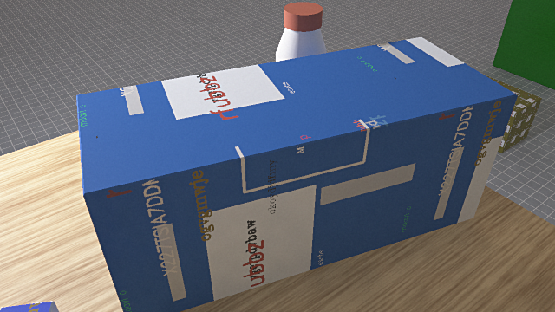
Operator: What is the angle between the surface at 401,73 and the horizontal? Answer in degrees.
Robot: 0 degrees
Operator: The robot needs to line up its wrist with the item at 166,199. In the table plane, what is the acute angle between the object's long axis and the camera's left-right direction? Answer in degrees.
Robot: 21 degrees
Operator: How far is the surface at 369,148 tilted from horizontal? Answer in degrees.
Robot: 90 degrees
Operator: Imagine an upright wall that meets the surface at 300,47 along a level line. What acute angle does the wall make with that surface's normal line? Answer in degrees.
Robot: 71 degrees
